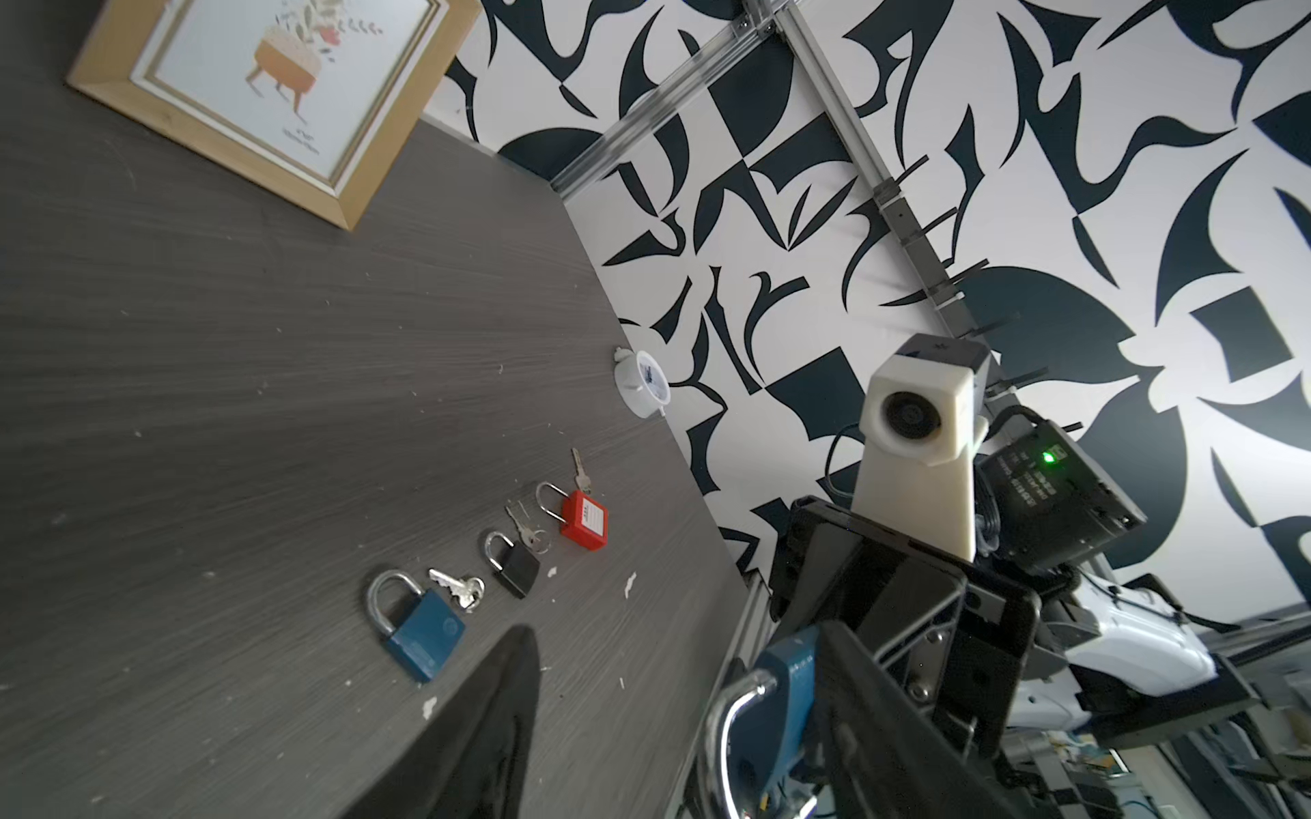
First claim: the larger blue padlock at (420, 643) is nearer the camera than the red padlock at (584, 524). Second claim: the red padlock at (584, 524) is nearer the camera than the larger blue padlock at (420, 643). Which is false, the second claim or the first claim?
The second claim.
If someone blew on the larger blue padlock at (420, 643) from the side facing the middle of the photo, which way would it drift in the image, right or left?
Left.
Would a gripper entering from the left border of the photo reach the larger blue padlock at (420, 643) sooner than one entering from the right border?
Yes.
